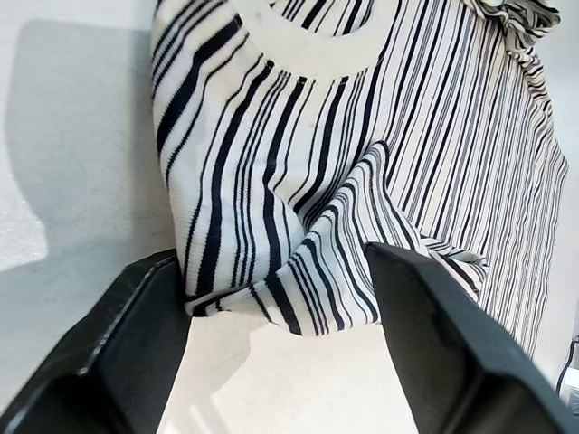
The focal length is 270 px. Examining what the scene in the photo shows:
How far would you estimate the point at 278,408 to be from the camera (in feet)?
0.426

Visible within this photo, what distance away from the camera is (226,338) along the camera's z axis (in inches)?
4.22

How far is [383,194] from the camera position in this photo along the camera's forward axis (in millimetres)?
156

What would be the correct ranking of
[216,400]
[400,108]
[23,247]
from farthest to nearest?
[400,108] > [216,400] > [23,247]

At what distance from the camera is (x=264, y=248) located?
0.095 m

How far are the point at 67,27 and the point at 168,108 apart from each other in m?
0.038

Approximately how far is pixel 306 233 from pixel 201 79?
6.8 centimetres

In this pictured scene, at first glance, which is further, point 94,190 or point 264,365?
point 264,365

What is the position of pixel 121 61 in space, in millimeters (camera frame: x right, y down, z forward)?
(-53, -55, 88)

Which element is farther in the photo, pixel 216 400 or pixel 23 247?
pixel 216 400

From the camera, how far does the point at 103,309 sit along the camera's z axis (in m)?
0.060

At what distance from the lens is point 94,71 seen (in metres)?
0.085

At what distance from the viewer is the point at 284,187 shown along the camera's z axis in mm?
116

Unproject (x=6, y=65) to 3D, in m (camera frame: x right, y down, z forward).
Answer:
(-0.079, -0.047, 0.074)

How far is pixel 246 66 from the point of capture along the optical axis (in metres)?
0.103

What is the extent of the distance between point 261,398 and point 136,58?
0.460 feet

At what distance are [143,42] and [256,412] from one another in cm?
15.0

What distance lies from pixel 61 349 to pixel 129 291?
1.6cm

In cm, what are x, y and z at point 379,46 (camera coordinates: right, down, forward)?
(5.1, -10.6, 15.5)

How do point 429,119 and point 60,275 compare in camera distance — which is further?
point 429,119

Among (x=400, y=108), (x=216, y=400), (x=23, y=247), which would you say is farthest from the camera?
(x=400, y=108)

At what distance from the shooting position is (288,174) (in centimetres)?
11.8

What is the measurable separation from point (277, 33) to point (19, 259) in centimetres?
11.9
